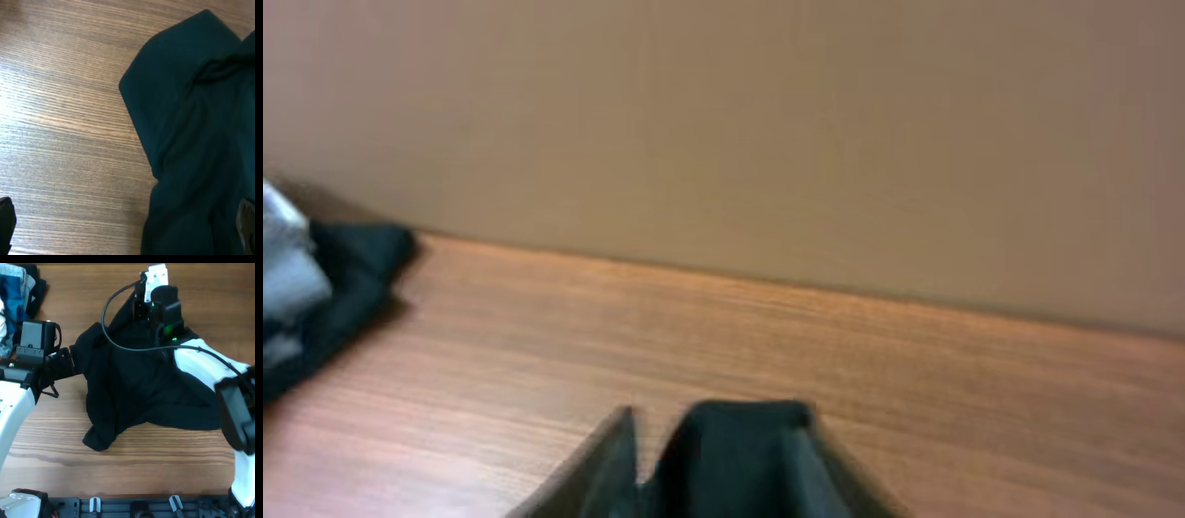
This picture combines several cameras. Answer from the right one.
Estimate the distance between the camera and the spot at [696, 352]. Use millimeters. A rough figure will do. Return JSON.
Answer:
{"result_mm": 300}
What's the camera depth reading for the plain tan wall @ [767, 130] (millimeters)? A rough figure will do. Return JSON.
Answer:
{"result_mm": 252}
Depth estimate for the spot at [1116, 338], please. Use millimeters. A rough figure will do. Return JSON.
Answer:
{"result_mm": 285}
